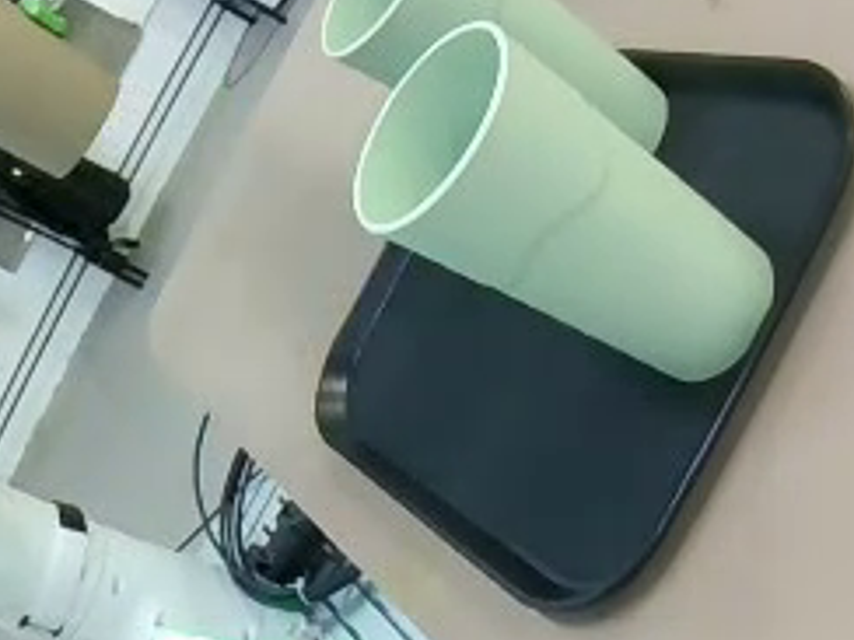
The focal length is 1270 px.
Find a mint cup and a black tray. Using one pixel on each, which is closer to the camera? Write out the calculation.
Mint cup: pixel (488, 173), depth ≈ 41.7 cm
Black tray: pixel (533, 445), depth ≈ 59.4 cm
Compare the depths: 41.7 < 59.4
Answer: mint cup
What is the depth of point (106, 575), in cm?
98.0
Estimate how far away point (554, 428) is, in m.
0.586
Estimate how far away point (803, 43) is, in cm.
53.7
